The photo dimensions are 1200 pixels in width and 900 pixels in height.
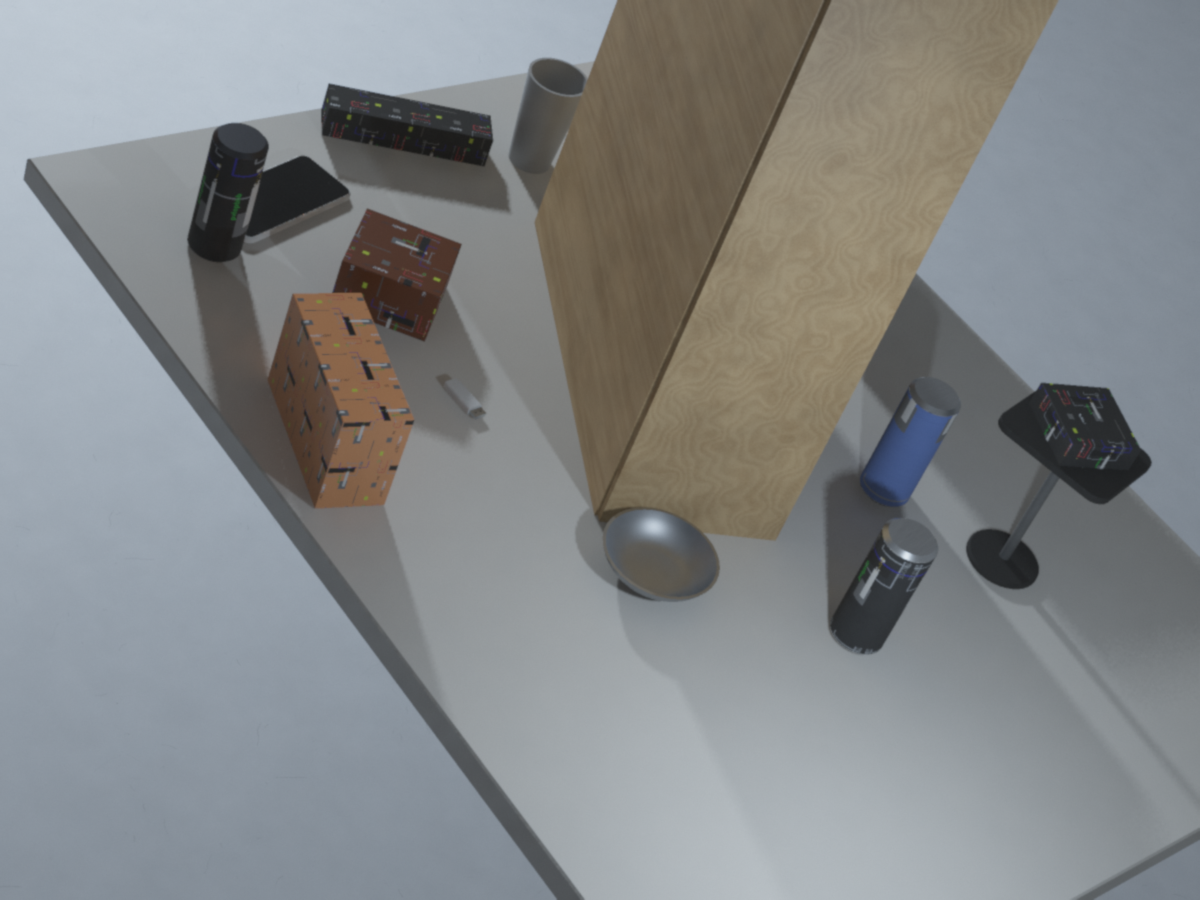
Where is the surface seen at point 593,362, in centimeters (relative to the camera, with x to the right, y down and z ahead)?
(-0.6, -8.3, 216.6)

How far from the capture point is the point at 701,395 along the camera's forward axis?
201.2 centimetres

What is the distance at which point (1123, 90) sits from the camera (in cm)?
479.9

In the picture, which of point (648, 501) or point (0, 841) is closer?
point (648, 501)

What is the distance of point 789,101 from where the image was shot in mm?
1796

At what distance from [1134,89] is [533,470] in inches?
119.50

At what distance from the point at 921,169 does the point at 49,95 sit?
2166 mm

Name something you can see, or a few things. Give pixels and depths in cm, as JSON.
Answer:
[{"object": "box", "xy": [406, 125], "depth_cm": 240.0}]

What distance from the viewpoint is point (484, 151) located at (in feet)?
7.98

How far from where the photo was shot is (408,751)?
9.657 feet

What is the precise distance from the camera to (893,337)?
2457mm

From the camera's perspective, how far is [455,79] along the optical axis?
4063 mm

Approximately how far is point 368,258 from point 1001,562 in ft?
2.23

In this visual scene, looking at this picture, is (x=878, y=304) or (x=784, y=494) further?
(x=784, y=494)

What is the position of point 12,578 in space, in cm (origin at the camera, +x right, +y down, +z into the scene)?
(-75.3, 16.5, 294.5)

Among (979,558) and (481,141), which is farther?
(481,141)

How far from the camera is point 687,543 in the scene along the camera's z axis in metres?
2.10

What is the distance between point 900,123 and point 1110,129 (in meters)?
2.97
